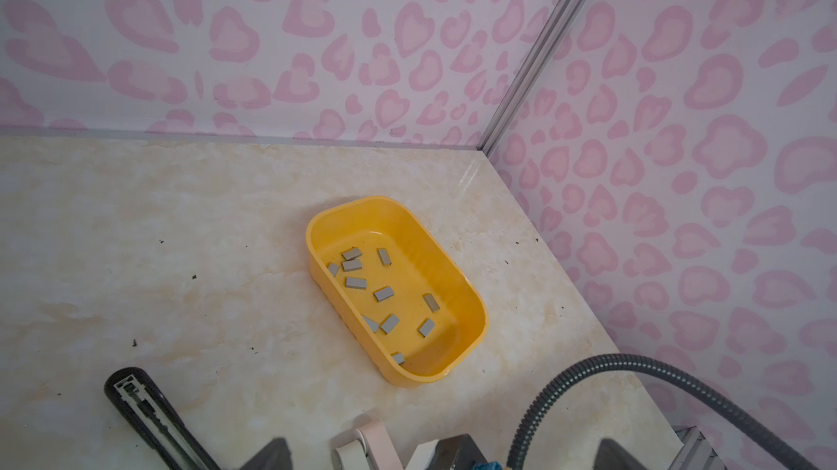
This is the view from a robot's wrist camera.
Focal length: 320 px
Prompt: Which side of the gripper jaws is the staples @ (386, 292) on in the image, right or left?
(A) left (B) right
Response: (A) left

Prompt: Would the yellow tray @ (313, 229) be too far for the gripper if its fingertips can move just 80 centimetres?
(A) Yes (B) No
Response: (B) No

